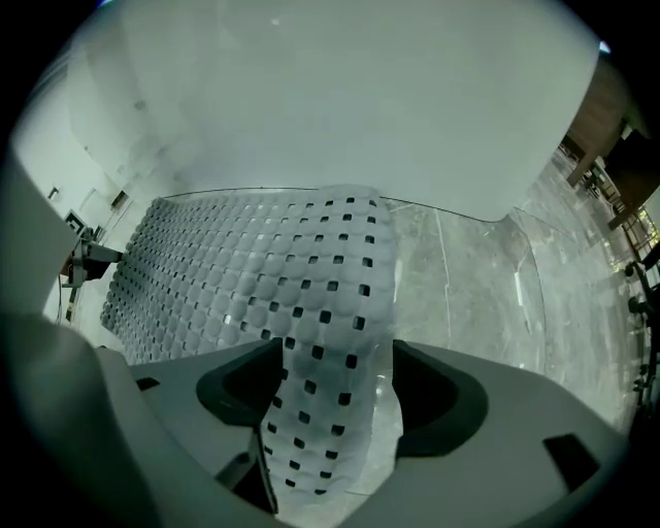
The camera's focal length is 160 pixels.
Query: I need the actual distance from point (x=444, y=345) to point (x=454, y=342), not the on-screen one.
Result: ~1.0 centimetres.
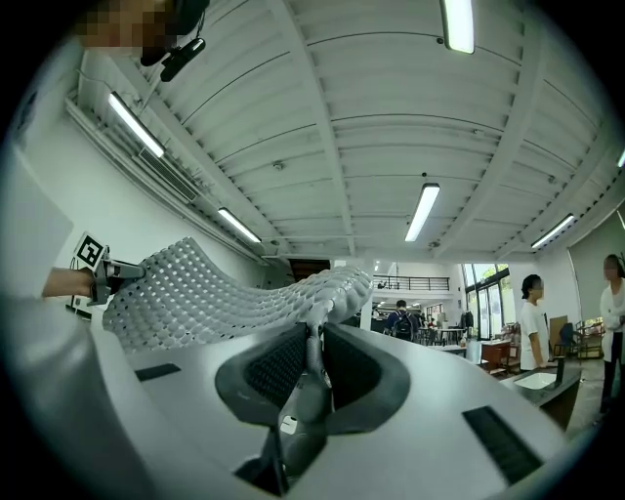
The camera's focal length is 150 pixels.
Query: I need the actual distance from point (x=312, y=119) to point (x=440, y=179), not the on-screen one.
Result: ~160.3 centimetres.
